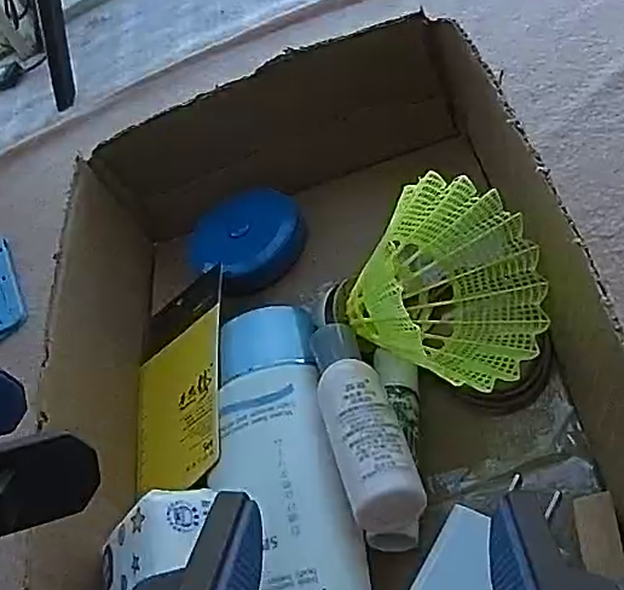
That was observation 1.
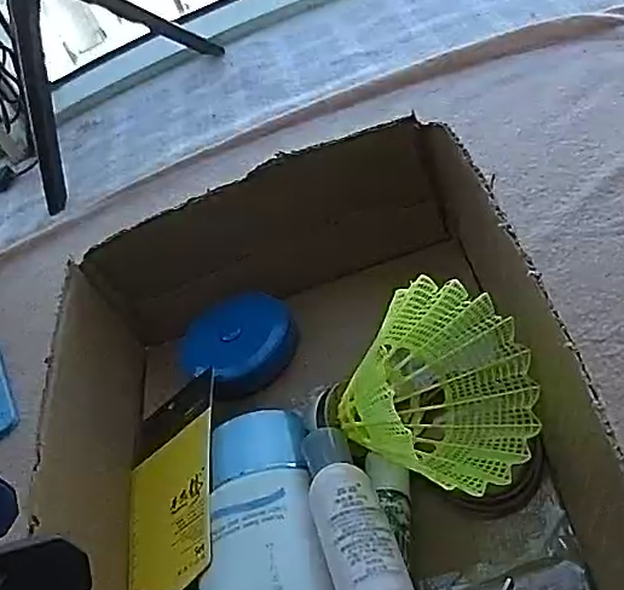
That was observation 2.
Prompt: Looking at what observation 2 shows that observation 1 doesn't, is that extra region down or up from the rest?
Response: up

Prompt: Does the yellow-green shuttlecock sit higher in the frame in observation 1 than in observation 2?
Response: yes

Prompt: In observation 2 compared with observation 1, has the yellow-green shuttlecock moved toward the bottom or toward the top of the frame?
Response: toward the bottom

